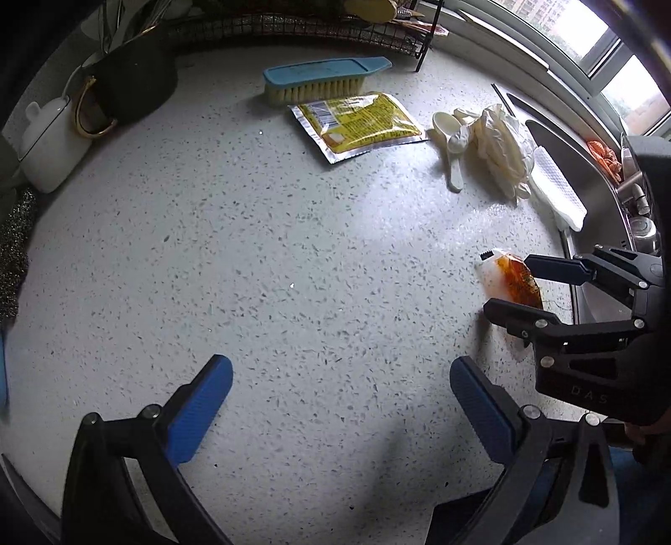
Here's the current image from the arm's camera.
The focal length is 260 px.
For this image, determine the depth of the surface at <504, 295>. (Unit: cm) Approximately 14.8 centimetres.
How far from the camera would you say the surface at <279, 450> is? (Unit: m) Approximately 0.109 metres.
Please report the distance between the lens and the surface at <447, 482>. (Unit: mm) About 114 millimetres.
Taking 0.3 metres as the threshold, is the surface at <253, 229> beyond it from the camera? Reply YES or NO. NO
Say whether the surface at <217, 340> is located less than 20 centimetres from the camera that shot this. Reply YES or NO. YES
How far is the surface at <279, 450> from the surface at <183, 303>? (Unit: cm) About 9.4 centimetres, straight-line.
